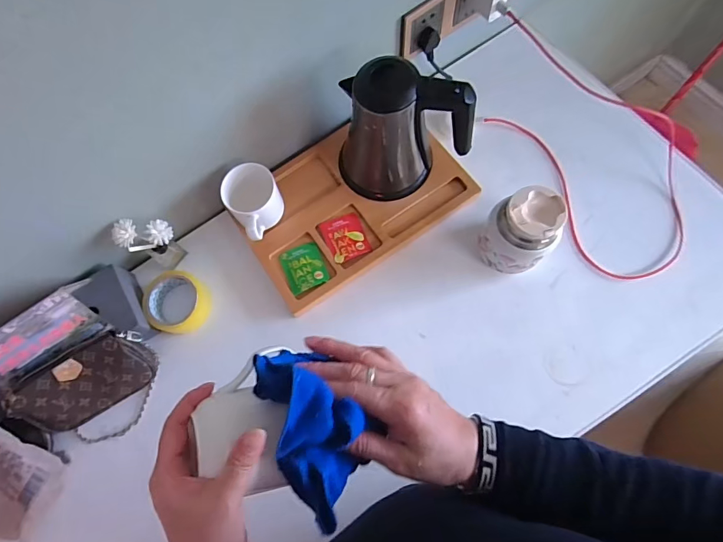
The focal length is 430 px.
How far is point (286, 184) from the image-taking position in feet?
2.368

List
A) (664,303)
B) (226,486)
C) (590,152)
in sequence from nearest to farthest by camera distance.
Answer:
(226,486) → (664,303) → (590,152)

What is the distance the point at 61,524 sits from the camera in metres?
0.604

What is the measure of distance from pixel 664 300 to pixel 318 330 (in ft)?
1.654

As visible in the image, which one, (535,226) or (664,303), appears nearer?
(535,226)

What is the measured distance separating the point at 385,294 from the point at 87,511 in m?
0.563

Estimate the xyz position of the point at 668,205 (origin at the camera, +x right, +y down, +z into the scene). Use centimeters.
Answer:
(46.9, -10.1, 72.0)

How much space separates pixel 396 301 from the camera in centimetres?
66.6

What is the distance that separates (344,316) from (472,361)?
0.646ft

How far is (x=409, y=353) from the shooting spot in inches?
25.85

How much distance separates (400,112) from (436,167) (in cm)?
16.7

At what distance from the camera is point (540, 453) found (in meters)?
0.332

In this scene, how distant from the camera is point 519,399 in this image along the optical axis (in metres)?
0.626

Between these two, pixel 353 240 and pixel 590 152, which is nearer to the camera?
pixel 353 240

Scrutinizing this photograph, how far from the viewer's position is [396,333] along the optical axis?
66.1 cm

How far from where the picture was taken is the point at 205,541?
0.273 metres

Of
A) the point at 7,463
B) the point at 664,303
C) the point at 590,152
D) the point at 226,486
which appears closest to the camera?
the point at 226,486

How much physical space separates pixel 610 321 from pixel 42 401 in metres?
0.820

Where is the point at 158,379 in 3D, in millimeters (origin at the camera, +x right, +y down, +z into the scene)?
(-317, 169, 636)

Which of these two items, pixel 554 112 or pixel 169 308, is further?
pixel 554 112

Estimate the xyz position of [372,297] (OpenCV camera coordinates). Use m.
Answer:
(0.015, 0.040, 0.666)

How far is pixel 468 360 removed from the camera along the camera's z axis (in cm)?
64.7

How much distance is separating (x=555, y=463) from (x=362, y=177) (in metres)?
0.492
